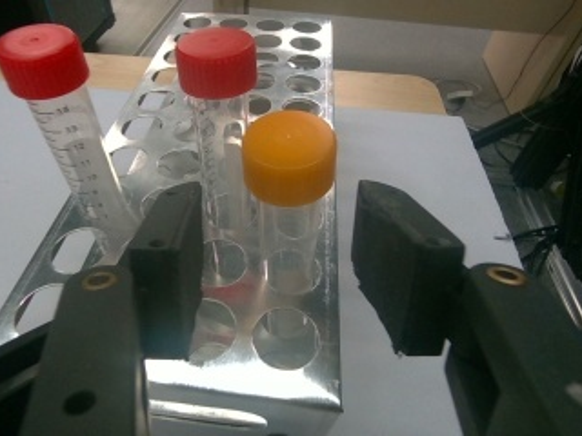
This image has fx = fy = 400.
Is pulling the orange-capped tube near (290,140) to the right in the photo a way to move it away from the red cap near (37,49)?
Yes

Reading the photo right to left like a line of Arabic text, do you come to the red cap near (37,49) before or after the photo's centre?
After

